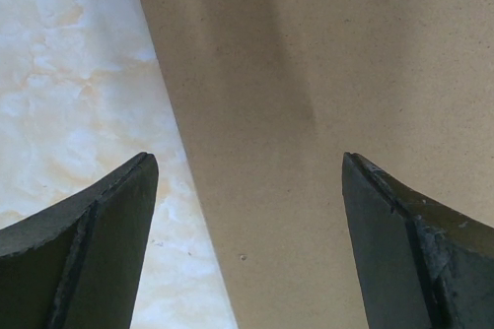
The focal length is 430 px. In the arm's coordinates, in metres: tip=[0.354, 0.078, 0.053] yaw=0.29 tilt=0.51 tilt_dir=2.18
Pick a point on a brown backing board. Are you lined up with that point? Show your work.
Brown backing board: at (402, 14)
Going straight down, the gripper lands at: (262, 120)
Gap right in the image: about 0.050 m
Gap up in the image: about 0.048 m
Image right, in the arm's axes = (cos(yaw), sin(yaw)) = (cos(0.29), sin(0.29)) = (0.958, 0.286)
Image up, in the arm's axes = (-sin(yaw), cos(yaw)) = (-0.286, 0.958)
Move = gap right * image right + gap up * image up = 0.050 * (0.958, 0.286) + 0.048 * (-0.286, 0.958) = (0.034, 0.060) m
Goal = tip + move = (0.354, 0.078) + (0.034, 0.060) = (0.388, 0.138) m
Distance to move = sqrt(0.034^2 + 0.060^2) = 0.069 m
Lined up (within 0.02 m)? 0.069 >= 0.02, so no
